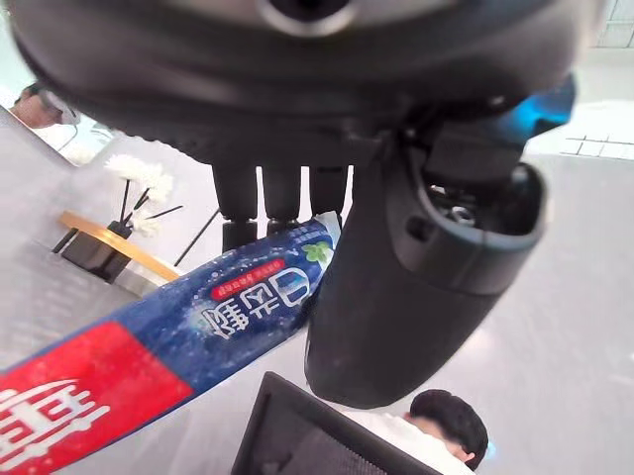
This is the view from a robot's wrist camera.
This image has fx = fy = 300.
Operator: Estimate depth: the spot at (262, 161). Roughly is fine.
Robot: Approx. 8 cm.
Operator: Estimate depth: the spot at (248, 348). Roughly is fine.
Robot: Approx. 9 cm.
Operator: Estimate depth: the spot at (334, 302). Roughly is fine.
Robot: Approx. 7 cm.
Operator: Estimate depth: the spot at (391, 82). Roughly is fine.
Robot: Approx. 4 cm.
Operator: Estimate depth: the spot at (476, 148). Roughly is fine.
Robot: Approx. 5 cm.
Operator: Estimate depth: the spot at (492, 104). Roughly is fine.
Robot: Approx. 4 cm.
